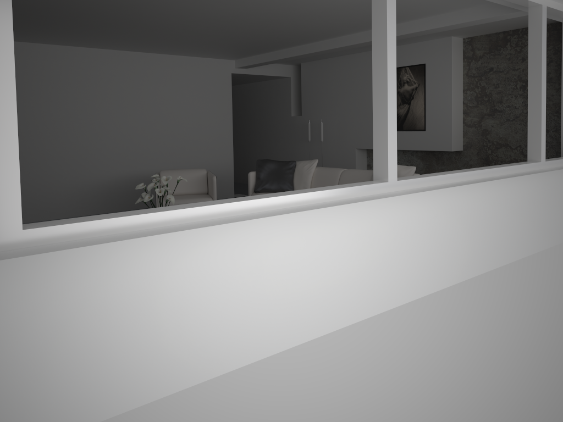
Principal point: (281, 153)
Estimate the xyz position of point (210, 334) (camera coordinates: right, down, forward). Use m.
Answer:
(-0.35, 0.91, 2.42)

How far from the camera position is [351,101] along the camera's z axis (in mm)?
8405

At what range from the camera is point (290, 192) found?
2.39 metres

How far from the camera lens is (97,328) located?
6.77 ft

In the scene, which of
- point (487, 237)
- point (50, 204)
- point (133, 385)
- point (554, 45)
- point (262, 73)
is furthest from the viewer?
point (262, 73)

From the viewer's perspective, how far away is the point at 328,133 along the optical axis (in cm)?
889

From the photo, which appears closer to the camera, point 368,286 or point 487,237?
point 368,286

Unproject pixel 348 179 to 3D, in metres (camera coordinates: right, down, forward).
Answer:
(0.84, 0.33, 6.07)

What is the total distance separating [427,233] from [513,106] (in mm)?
3791

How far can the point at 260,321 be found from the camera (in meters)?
2.61

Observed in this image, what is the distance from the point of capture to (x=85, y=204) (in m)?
7.23

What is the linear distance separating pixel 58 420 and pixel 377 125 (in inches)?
82.6

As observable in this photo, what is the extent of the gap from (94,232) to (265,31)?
4.90 metres

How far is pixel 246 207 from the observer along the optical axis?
7.04 feet

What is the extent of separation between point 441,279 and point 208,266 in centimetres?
207

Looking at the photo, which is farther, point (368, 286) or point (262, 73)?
point (262, 73)

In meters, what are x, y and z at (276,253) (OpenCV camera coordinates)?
(-0.03, 0.55, 2.66)

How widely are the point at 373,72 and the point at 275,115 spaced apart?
7333 millimetres

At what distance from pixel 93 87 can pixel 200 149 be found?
6.77ft

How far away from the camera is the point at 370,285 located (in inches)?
124

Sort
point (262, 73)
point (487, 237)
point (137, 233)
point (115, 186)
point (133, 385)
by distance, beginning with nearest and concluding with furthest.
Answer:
point (137, 233)
point (133, 385)
point (487, 237)
point (115, 186)
point (262, 73)

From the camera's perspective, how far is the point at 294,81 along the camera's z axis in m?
9.71

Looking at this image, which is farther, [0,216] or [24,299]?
[24,299]
